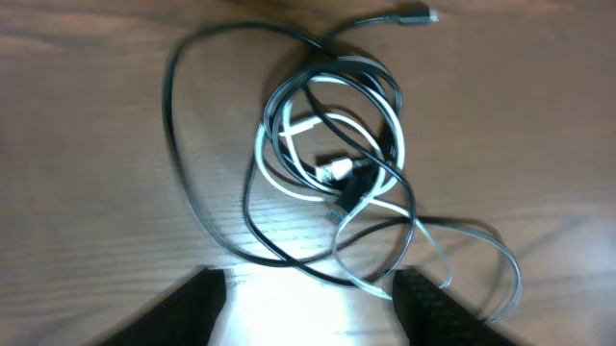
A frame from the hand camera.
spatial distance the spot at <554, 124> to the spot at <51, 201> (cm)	39.2
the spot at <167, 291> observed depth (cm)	23.7
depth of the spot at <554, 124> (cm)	26.2
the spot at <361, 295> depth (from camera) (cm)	26.5
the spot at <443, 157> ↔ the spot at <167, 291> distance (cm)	24.0
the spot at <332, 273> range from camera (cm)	25.6
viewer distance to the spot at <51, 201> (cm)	21.2
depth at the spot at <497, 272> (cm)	28.3
